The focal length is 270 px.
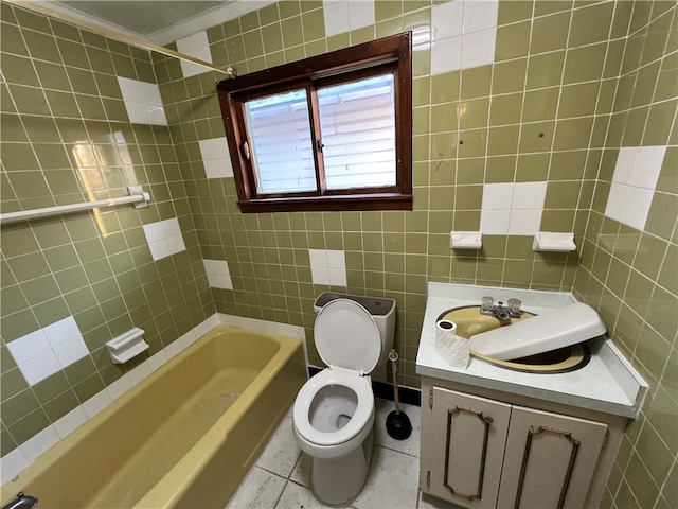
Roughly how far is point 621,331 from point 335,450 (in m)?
1.12

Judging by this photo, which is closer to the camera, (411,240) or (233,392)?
(411,240)

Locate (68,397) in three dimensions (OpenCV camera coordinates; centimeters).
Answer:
(-134, 71, 133)

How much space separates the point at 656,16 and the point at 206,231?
2.23m

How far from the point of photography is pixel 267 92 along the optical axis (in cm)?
148

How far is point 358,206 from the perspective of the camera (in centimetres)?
143

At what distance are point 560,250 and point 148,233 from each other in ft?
7.17

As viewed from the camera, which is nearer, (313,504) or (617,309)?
(617,309)

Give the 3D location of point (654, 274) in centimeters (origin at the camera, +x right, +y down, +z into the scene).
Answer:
(87, 5, 74)

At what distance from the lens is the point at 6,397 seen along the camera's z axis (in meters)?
1.14

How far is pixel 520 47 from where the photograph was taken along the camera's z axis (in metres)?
1.02

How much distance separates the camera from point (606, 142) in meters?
1.01

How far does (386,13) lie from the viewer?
1.13m

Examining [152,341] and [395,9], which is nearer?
[395,9]

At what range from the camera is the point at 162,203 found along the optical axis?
67.4 inches

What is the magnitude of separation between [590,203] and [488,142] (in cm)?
47

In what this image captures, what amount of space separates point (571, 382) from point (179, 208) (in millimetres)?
2187

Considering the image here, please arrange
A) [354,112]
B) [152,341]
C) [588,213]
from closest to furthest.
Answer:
[588,213], [354,112], [152,341]

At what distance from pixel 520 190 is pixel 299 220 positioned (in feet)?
3.65

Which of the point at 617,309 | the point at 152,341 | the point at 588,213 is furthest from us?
the point at 152,341

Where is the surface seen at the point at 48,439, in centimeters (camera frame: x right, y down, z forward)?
(-136, 87, 126)

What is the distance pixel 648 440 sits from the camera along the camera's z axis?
29.2 inches

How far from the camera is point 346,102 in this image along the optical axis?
4.57 feet
